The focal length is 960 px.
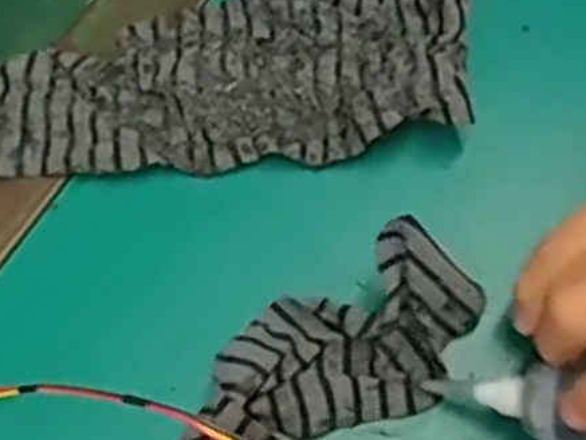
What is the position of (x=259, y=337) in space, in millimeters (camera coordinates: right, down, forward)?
(-13, 47, 389)

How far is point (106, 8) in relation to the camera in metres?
0.466

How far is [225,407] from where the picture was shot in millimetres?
362

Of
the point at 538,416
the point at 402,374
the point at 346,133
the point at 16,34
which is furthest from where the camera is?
the point at 16,34

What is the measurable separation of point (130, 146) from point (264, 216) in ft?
0.225

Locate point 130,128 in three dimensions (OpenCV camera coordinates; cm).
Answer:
(-7.3, -4.2, 43.6)

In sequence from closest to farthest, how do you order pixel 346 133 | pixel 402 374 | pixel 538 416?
pixel 538 416
pixel 402 374
pixel 346 133

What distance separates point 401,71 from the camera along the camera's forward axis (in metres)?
0.425

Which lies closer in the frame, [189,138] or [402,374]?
[402,374]

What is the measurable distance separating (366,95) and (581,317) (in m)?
0.148

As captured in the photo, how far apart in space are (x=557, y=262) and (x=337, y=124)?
12.8cm

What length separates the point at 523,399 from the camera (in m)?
0.349

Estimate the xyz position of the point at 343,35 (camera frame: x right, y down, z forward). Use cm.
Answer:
(2.3, -8.5, 43.7)

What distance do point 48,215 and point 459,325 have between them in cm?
18.8

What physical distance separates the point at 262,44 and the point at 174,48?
0.041m

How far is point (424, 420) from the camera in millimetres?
385

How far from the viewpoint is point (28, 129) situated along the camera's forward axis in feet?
1.443

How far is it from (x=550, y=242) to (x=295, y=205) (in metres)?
0.128

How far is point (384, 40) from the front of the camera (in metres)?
0.440

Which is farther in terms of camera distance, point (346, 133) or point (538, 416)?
point (346, 133)

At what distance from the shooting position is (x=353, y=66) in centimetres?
43.4

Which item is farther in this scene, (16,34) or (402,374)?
(16,34)

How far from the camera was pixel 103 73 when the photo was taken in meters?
0.443
